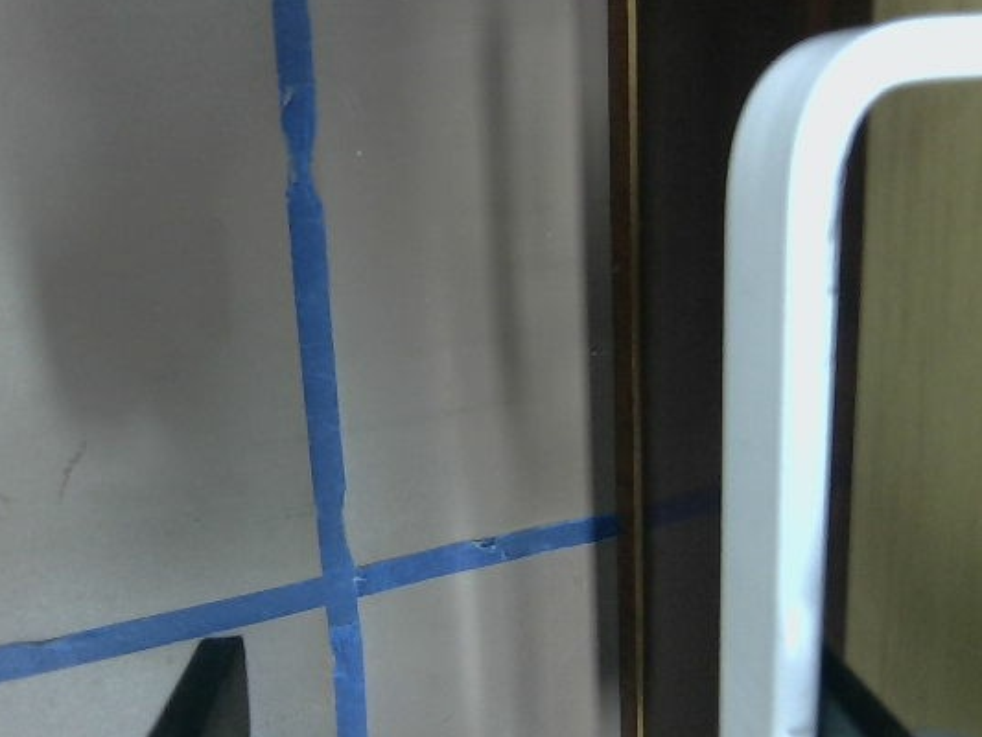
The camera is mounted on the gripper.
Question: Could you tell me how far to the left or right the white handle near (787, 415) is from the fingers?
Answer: right 4.4 centimetres

